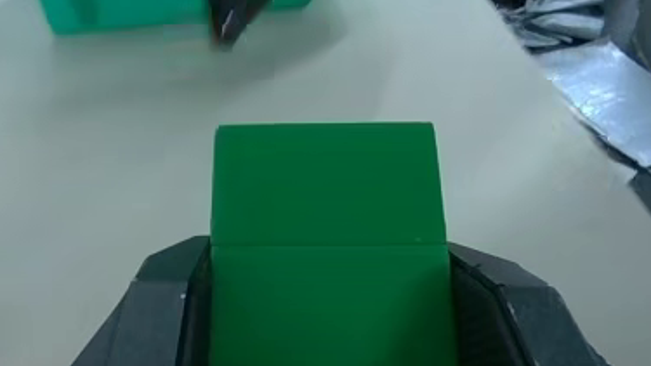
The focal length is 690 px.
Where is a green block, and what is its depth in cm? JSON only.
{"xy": [327, 184], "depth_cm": 9.5}
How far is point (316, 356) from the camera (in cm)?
8.5
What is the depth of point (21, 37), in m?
0.371
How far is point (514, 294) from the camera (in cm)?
7.4
